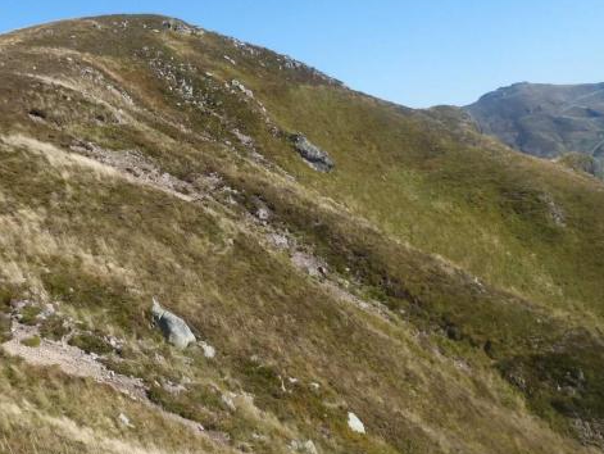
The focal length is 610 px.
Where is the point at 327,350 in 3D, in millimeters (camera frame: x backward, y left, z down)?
(-38501, -1181, 7131)

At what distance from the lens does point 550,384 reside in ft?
177

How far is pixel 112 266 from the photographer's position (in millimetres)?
33561

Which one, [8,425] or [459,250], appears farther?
[459,250]

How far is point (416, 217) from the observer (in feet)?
261

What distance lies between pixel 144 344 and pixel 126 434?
827cm

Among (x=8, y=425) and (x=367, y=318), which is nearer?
(x=8, y=425)

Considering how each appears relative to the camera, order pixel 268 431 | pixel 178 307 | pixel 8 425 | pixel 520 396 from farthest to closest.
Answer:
1. pixel 520 396
2. pixel 178 307
3. pixel 268 431
4. pixel 8 425

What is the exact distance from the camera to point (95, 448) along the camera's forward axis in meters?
17.1

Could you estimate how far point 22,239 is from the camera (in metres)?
31.5

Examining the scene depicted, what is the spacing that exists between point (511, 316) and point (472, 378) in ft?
34.7

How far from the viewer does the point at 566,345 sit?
5687cm

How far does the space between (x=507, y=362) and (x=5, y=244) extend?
132ft

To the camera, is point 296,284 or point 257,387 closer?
point 257,387

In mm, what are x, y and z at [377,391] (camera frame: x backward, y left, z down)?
(-37804, -3899, 9116)

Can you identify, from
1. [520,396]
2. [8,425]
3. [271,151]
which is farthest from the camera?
[271,151]

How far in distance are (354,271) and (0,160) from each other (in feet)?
97.9

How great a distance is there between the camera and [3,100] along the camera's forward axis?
2009 inches

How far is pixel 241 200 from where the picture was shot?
5395cm

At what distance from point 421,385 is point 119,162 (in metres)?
28.1

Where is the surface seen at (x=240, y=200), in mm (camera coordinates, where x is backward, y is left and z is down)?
(-53866, 5621, -2399)

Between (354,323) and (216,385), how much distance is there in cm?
1655

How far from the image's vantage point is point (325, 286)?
4812 cm
